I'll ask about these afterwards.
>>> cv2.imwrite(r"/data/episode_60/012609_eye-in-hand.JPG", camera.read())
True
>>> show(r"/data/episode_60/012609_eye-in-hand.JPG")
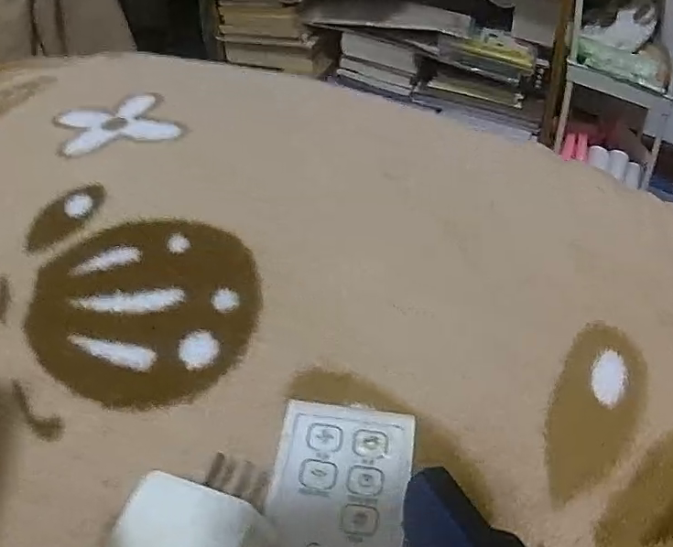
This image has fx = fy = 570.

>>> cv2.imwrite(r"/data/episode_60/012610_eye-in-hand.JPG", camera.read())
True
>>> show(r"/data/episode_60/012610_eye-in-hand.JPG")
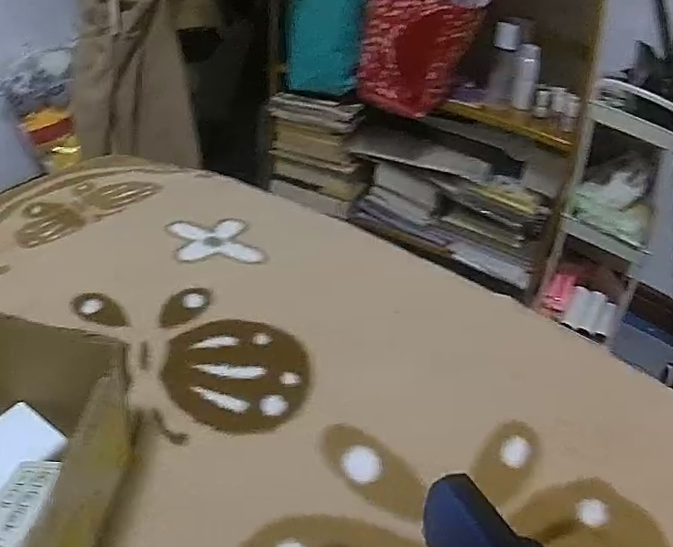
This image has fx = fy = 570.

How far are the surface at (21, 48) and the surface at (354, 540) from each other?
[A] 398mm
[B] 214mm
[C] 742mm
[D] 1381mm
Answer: [D] 1381mm
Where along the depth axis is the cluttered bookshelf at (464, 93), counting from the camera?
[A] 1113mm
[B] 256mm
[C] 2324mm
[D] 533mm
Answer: [A] 1113mm
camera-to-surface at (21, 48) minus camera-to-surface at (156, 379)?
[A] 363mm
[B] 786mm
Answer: [B] 786mm
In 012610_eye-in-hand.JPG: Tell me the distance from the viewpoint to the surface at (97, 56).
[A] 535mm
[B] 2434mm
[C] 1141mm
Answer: [C] 1141mm
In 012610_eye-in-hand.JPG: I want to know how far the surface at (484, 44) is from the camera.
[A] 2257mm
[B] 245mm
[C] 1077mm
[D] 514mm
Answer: [C] 1077mm
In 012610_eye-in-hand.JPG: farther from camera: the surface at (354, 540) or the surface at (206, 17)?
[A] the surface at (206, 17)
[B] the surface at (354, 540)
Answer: [A] the surface at (206, 17)
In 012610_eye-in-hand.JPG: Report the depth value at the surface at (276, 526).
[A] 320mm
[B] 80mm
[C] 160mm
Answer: [A] 320mm
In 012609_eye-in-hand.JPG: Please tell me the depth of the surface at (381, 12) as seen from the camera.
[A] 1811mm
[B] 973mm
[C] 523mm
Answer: [B] 973mm
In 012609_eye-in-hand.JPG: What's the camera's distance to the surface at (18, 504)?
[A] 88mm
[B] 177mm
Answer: [B] 177mm
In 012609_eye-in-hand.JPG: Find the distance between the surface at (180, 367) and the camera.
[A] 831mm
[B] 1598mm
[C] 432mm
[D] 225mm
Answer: [D] 225mm
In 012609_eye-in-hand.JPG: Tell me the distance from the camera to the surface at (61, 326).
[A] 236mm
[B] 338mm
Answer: [A] 236mm
